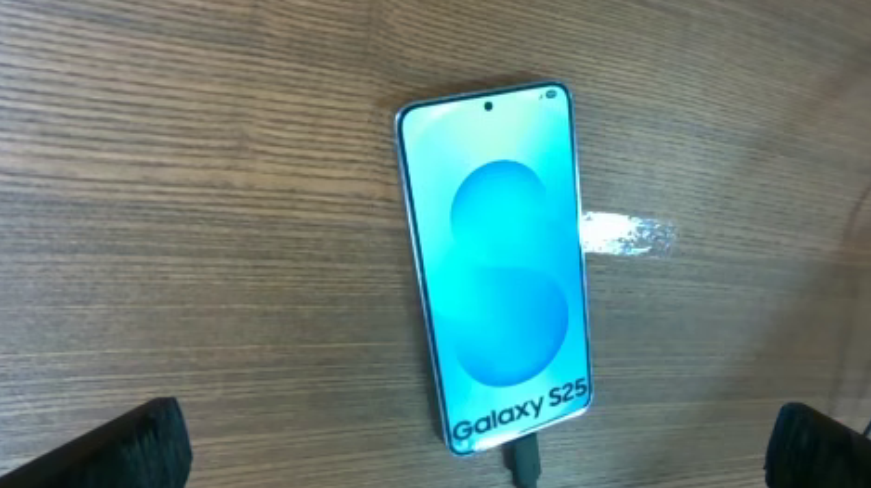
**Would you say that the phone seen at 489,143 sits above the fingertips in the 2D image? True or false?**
True.

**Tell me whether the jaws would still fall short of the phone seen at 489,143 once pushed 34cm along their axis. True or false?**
False.

